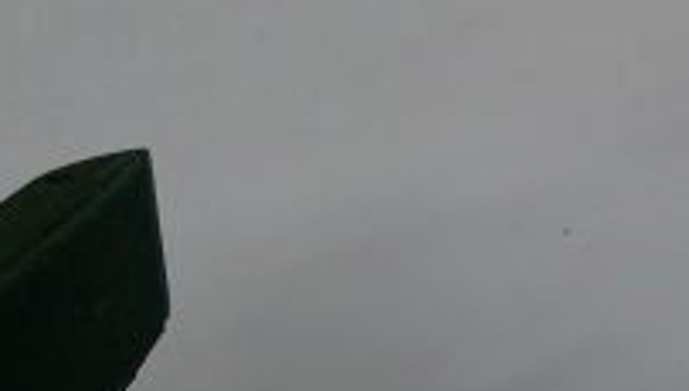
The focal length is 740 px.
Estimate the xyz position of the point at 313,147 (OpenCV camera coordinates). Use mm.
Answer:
(-8, -14, 224)

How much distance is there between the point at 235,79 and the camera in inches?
9.39

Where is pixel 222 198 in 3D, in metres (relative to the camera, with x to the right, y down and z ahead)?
(-0.033, 0.001, 0.216)

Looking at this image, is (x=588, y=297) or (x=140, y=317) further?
(x=588, y=297)

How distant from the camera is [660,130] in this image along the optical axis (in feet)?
0.739

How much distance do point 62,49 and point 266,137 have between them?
73 millimetres

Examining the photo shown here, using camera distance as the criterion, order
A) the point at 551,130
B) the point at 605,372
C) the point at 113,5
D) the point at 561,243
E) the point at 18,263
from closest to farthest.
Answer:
the point at 18,263
the point at 605,372
the point at 561,243
the point at 551,130
the point at 113,5

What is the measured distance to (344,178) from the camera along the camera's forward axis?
219 mm

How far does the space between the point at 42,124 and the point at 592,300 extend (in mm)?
166

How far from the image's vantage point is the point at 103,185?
8.9 centimetres

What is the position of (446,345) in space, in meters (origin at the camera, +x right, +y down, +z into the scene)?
(0.027, 0.039, 0.191)

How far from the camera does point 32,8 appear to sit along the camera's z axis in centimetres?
25.5

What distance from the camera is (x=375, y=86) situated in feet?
0.776

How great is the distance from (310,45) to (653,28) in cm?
12.1

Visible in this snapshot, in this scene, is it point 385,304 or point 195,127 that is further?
point 195,127

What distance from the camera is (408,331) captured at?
19.3cm

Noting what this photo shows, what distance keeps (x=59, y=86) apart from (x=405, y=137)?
105mm

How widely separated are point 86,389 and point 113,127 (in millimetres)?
155

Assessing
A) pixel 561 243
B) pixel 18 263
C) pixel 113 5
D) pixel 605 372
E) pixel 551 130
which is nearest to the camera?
pixel 18 263

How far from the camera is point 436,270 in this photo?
202 mm

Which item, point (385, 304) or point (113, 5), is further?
point (113, 5)

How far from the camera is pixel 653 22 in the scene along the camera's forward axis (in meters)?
0.251

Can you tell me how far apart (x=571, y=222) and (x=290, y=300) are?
0.271 feet
